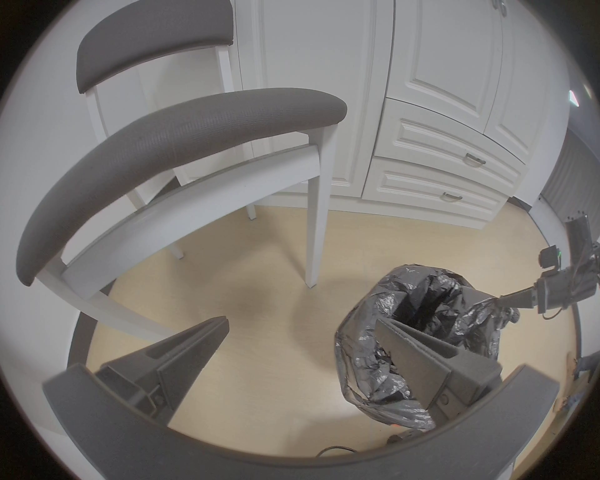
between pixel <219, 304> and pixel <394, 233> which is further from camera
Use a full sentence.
Measured from the camera, the farther of pixel <219, 304> and pixel <394, 233> is pixel <394, 233>.
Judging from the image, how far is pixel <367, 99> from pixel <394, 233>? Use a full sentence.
Between pixel <367, 99> and pixel <394, 233>, the distance is 48.4 centimeters.
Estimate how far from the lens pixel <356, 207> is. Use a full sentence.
The estimated depth of pixel <356, 207> from the camera is 65.4 centimeters.
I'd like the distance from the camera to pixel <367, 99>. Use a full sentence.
Pixel <367, 99> lies at roughly 33.7 centimeters from the camera.
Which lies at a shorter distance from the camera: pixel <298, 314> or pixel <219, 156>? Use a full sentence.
In this photo, of pixel <298, 314> and pixel <219, 156>, the one closer to the camera is pixel <298, 314>.
